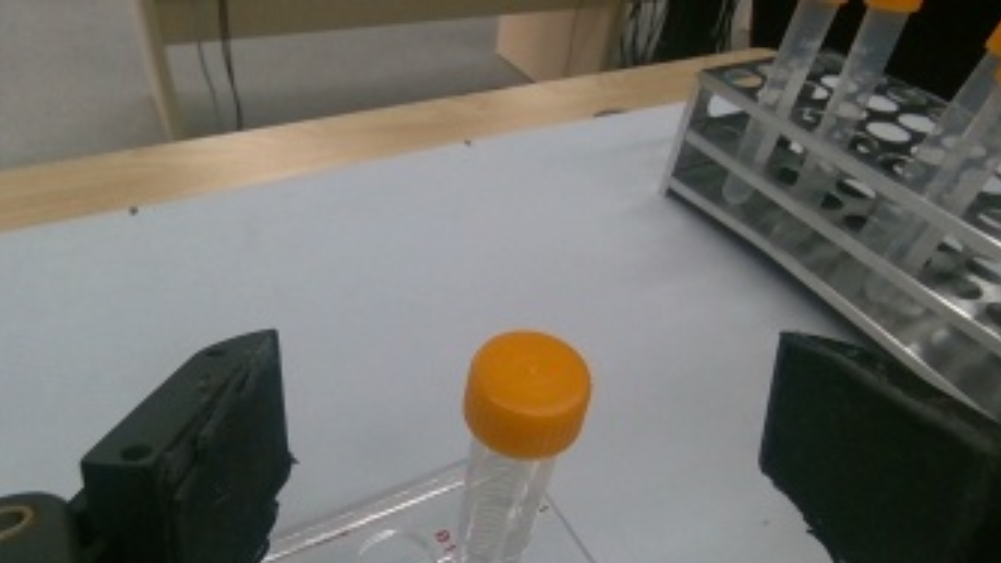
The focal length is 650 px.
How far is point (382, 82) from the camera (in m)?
2.044
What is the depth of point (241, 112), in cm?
183.0
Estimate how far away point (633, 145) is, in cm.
42.5
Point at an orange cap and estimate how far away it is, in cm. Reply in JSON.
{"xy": [525, 396], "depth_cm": 10.5}
